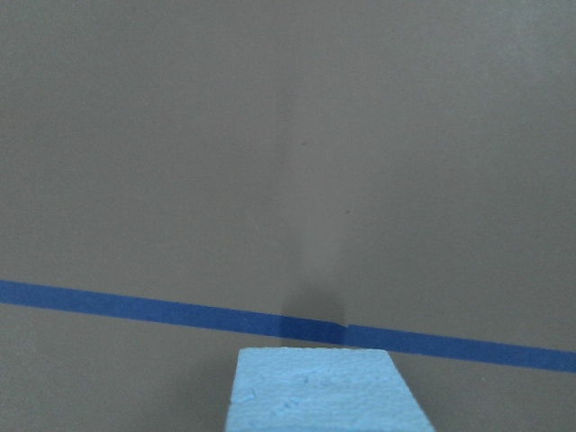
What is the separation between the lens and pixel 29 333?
7.09 inches

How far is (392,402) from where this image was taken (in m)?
0.111

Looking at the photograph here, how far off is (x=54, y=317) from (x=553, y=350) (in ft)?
0.744

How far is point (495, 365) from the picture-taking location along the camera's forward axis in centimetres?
19.4

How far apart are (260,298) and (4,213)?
11.5 centimetres

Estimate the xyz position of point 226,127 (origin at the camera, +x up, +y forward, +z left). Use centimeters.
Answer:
(3.9, 17.9, 2.6)

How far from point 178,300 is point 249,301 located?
0.101 ft

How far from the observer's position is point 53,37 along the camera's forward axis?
0.566ft

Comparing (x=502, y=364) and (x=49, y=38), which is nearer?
(x=49, y=38)

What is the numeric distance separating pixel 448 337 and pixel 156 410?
0.135 meters

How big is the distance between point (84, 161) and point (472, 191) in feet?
0.557

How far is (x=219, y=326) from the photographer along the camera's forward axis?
184 mm

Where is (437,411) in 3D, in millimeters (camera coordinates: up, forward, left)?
(-90, 193, -69)

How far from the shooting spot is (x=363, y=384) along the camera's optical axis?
12.0cm

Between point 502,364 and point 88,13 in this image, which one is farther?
point 502,364

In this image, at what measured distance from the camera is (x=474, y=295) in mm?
191

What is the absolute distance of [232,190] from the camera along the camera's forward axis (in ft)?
0.593

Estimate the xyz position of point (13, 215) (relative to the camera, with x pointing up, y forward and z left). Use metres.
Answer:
(0.001, 0.176, 0.116)

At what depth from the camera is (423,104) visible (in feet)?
0.601

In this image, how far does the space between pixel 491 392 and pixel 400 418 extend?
0.116 metres
